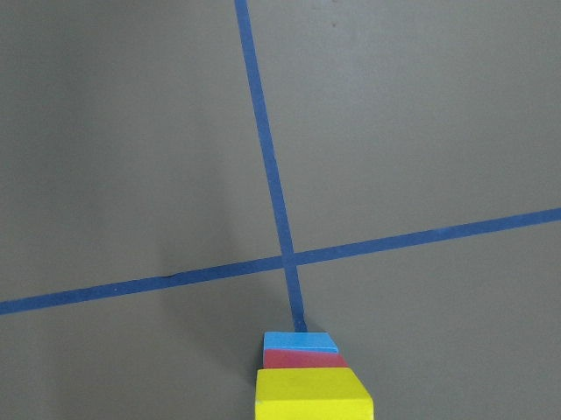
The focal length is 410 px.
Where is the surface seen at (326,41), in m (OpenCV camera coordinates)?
(0.038, -0.140, 0.333)

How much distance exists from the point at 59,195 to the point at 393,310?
0.277 m

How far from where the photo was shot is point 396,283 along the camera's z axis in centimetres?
32.2

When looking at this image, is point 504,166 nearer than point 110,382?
No

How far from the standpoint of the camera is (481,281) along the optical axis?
324 mm

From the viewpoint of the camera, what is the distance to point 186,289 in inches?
12.44

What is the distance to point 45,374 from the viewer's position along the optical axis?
308 millimetres

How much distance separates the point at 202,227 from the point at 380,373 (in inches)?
7.10

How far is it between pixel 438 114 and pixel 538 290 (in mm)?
163

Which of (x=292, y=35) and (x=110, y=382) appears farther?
(x=292, y=35)

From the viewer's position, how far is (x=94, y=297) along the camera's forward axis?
31.3cm

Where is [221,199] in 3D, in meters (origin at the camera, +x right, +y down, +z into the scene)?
(-0.047, -0.010, 0.322)

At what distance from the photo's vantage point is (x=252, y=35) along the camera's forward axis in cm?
33.1

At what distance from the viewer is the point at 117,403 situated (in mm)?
308

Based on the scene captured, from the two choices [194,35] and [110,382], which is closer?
[110,382]

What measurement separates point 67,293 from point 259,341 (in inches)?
6.00

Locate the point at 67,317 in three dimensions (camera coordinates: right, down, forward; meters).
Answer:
(-0.163, 0.081, 0.312)

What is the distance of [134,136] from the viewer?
1.061ft

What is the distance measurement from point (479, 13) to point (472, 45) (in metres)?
0.028

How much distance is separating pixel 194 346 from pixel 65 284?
0.362ft

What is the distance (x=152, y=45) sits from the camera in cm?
32.8
